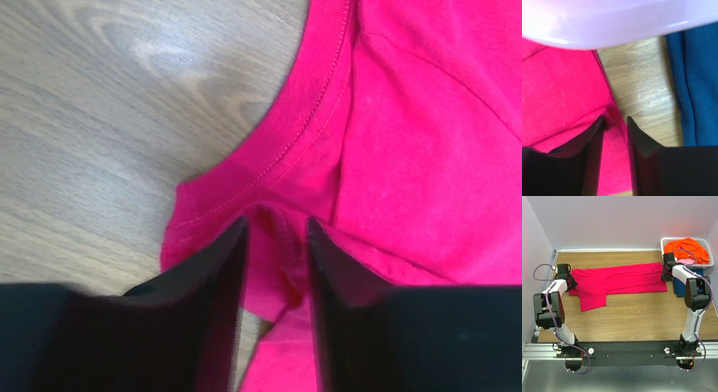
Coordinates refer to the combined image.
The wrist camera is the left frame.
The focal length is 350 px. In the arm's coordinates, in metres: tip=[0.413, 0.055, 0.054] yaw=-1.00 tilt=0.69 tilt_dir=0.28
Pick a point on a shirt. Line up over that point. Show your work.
Shirt: pixel (450, 140)
Spot straight below the gripper: (267, 210)
Gap right in the picture ≈ 0.097 m
Gap up in the picture ≈ 0.031 m
Picture right, in the arm's axes = (cos(yaw), sin(yaw)) = (cos(-1.00), sin(-1.00)) = (0.540, -0.841)
Picture up, in the arm's axes = (-sin(yaw), cos(yaw)) = (0.841, 0.540)
Move = gap right · picture right + gap up · picture up = 0.097 · (0.540, -0.841) + 0.031 · (0.841, 0.540) = (0.078, -0.065) m
Goal = tip + move = (0.413, 0.055) + (0.078, -0.065) = (0.491, -0.010) m
Distance to move = √(0.078² + (-0.065)²) = 0.102 m
Lined up before the move (within 0.02 m)? 0.102 ≥ 0.02, so no
